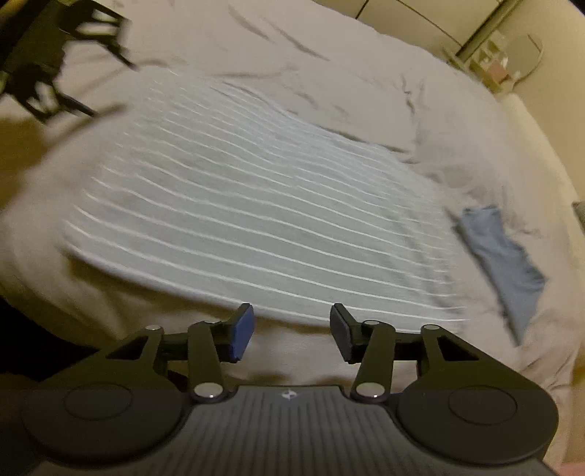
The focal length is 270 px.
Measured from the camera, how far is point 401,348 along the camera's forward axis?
0.08 metres

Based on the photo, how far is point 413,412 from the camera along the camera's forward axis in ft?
0.15

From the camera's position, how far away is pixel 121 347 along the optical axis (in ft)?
0.23

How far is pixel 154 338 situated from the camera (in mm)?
78

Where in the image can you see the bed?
(329, 55)

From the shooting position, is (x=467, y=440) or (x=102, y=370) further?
(x=102, y=370)

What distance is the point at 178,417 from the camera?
0.04 metres

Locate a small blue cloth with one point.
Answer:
[501,264]

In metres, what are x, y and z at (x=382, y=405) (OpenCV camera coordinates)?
(0.021, 0.035, 0.051)

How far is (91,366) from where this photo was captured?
5.4 centimetres

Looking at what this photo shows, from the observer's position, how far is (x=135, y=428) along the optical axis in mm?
39

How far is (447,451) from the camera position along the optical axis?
33 millimetres

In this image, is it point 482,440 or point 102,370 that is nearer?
point 482,440

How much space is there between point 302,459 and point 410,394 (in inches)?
1.18

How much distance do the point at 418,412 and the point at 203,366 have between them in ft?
0.18

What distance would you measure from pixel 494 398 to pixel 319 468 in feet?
0.14

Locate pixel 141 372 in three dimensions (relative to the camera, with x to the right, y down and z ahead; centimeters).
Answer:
(-3.8, 3.2, 5.7)
